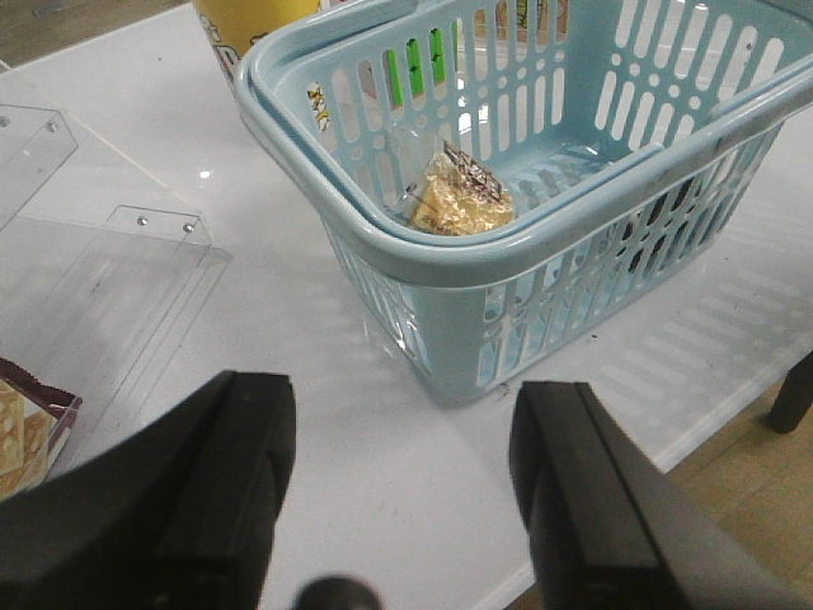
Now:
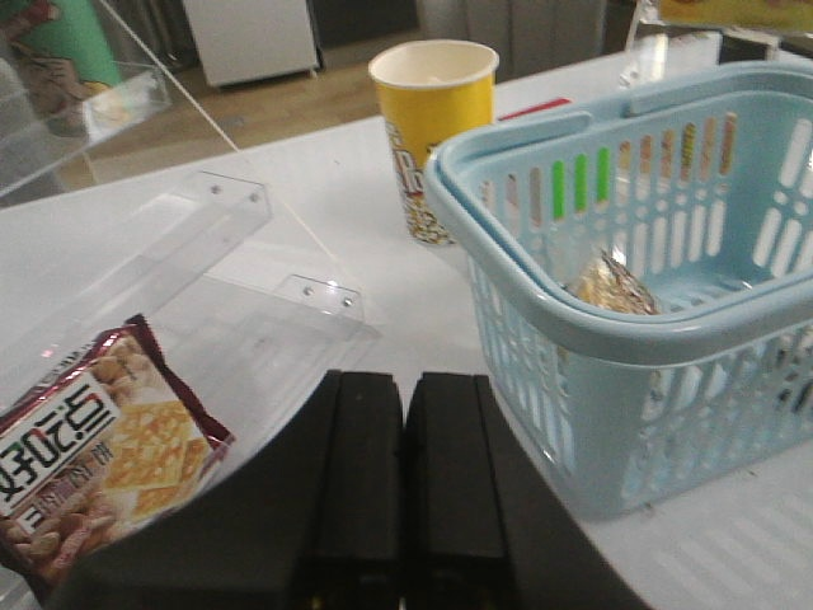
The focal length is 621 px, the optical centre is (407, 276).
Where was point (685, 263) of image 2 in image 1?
[531, 135]
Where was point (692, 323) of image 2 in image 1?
[521, 235]
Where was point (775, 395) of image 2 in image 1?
[609, 269]
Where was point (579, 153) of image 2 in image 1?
[410, 38]
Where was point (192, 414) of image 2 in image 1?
[23, 390]
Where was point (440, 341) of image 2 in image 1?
[296, 254]
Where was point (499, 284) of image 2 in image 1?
[325, 214]
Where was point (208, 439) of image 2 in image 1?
[50, 408]
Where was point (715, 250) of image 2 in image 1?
[559, 118]
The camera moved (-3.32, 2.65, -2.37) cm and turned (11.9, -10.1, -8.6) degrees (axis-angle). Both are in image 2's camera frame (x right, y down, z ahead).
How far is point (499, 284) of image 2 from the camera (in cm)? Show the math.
In image 1: (325, 214)
Lens distortion: small
Corrected for the turn = (325, 214) rotated by (-11.9, 10.1, 8.6) degrees = (435, 340)
Disparity in x = 435 - 499 = -64 px
Pixels from centre = 435 - 407 = 28 px
Depth = (focal length × move right - pixels from centre × move ahead) / disparity = (621 × (-3.32) - 28 × (-2.37)) / (-64) = (-2061.72 - (-66.36)) / (-64) = -1995.36 / (-64) = 31.2 cm
